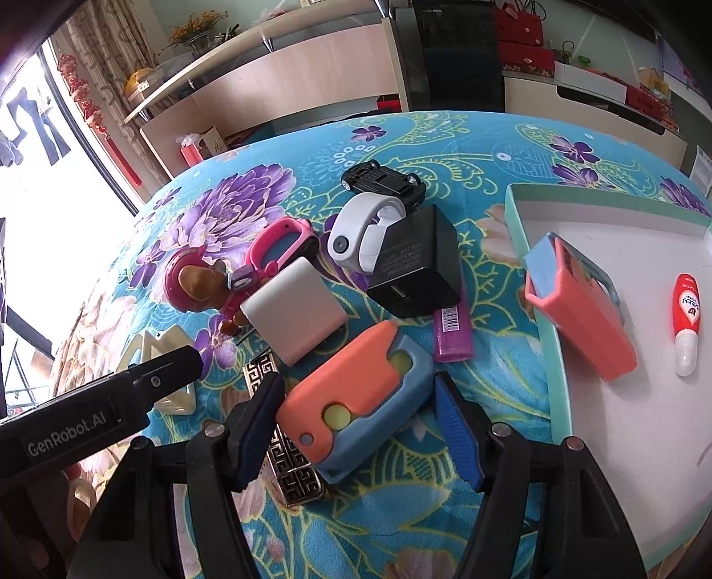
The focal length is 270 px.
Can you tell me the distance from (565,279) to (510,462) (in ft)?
0.208

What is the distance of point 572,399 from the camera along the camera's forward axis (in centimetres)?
9.4

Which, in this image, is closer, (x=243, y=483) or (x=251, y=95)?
(x=243, y=483)

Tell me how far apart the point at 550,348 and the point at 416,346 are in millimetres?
62

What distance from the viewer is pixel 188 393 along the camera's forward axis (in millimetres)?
141

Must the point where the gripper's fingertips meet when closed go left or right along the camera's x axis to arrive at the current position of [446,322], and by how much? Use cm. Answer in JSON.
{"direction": "right", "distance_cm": 4.4}

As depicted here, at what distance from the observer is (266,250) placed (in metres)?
0.205

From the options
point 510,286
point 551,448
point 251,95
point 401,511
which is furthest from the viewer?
point 251,95

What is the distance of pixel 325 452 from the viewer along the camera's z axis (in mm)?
93

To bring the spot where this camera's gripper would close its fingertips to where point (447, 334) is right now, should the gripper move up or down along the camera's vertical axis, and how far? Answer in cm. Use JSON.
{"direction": "up", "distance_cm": 2.3}

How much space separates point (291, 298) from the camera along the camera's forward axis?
129 mm

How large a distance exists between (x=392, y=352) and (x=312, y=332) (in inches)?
1.63

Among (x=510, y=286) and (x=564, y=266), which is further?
(x=510, y=286)

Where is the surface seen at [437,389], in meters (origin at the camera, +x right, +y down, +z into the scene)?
(0.035, 0.036, 0.109)

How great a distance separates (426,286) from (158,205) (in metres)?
0.485

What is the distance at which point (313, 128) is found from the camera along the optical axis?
0.341 meters

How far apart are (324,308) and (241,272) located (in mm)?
54

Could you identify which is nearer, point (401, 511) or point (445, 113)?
point (401, 511)

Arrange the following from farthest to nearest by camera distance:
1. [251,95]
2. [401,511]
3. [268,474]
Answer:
1. [251,95]
2. [268,474]
3. [401,511]

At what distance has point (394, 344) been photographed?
0.119m

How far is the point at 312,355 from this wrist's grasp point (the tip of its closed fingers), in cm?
3.1

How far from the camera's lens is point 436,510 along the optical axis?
0.288 ft

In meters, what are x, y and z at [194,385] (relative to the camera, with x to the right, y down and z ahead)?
(-0.105, 0.051, 0.150)

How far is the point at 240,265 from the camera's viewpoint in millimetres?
202

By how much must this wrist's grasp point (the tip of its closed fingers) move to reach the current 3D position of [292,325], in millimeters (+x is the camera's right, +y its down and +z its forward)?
(-31, -27, 1)

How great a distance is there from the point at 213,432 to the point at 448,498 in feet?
0.314

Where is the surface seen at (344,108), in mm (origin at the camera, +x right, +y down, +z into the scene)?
(-57, -1127, 1255)
